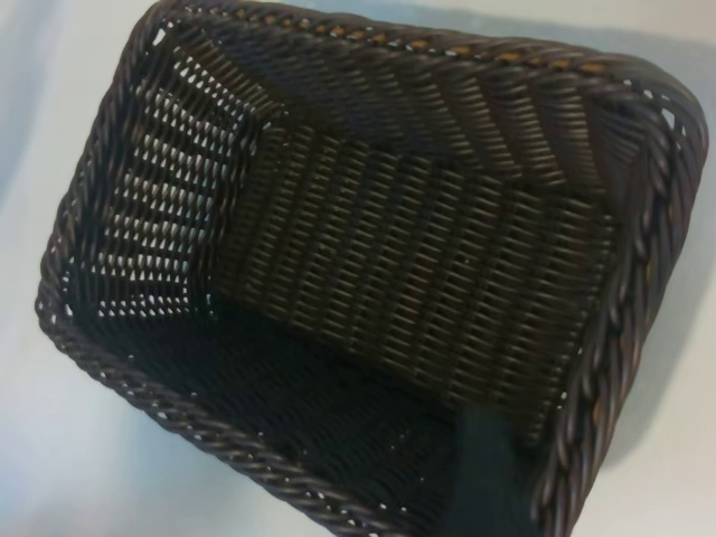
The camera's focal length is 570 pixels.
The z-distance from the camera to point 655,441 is 0.25 m.
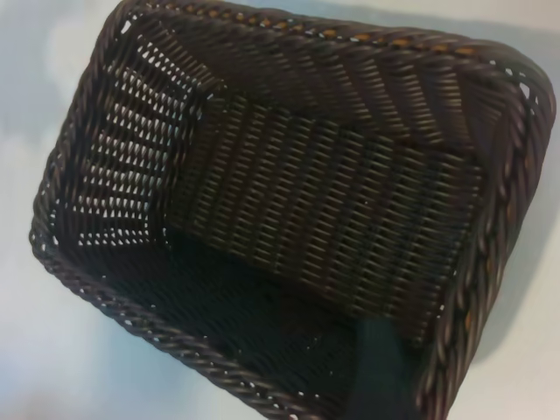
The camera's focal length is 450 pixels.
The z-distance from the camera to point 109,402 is 0.37 m.
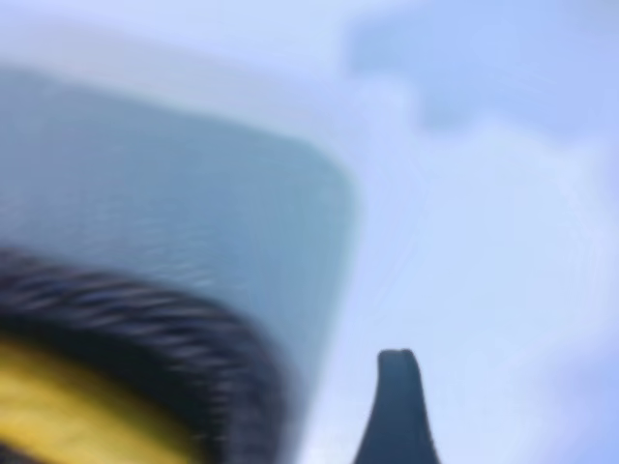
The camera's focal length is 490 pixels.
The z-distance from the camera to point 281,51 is 0.22 m.
